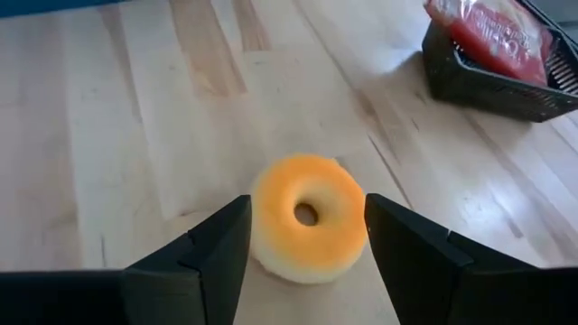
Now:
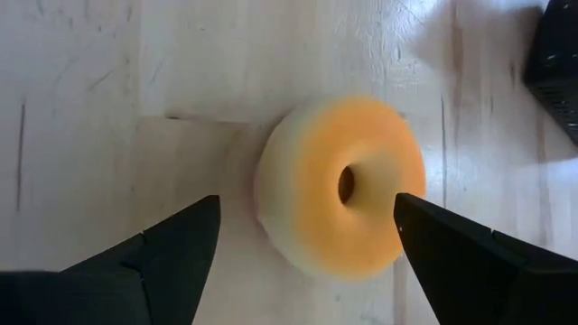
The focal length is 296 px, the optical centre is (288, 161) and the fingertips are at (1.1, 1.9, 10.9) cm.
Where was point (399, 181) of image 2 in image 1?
[339, 197]
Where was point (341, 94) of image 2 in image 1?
[280, 158]
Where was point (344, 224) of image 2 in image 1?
[306, 235]
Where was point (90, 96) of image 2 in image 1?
[134, 219]
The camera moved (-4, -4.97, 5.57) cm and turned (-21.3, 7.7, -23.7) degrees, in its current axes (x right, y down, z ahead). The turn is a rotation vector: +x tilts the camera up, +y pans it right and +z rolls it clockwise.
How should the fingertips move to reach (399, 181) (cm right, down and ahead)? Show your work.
Same point in image 1: (339, 197)
Lens distortion: small
With the camera's turn undone = (339, 197) rotated by (21.3, -7.7, 23.7) degrees = (304, 98)
Disparity in x = 304 − 399 = -95 px
Pixels from centre = 304 − 288 = 16 px
Depth = (focal length × move right − pixels from centre × move ahead) / disparity = (296 × (-4) − 16 × 5.57) / (-95) = (-1184 − 89.12) / (-95) = -1273.12 / (-95) = 13.4 cm
Right of the camera = (x − centre x) × depth / focal length = (399 − 288) × 13.4 / 296 = 5.0 cm
Down from the camera = (y − centre y) × depth / focal length = (181 − 161) × 13.4 / 296 = 0.9 cm
Offset = (right, down, depth) − fingertips = (5.0, 0.9, 13.4) − (1.1, 1.9, 10.9) = (3.9, -1.0, 2.5) cm
If I closed now, would that point be between the fingertips? no
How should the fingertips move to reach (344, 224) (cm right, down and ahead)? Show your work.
Same point in image 1: (306, 235)
Lens distortion: small
With the camera's turn undone = (306, 235) rotated by (21.3, -7.7, 23.7) degrees = (259, 119)
Disparity in y = 119 − 224 = -105 px
Pixels from centre = 119 − 161 = -42 px
Depth = (focal length × move down − pixels from centre × move ahead) / disparity = (296 × (-4.97) − (-42) × 5.57) / (-105) = (-1471.12 − (-233.94)) / (-105) = -1237.18 / (-105) = 11.8 cm
Right of the camera = (x − centre x) × depth / focal length = (344 − 288) × 11.8 / 296 = 2.2 cm
Down from the camera = (y − centre y) × depth / focal length = (224 − 161) × 11.8 / 296 = 2.5 cm
Offset = (right, down, depth) − fingertips = (2.2, 2.5, 11.8) − (1.1, 1.9, 10.9) = (1.1, 0.6, 0.9) cm
If I closed now, would that point be between the fingertips? maybe
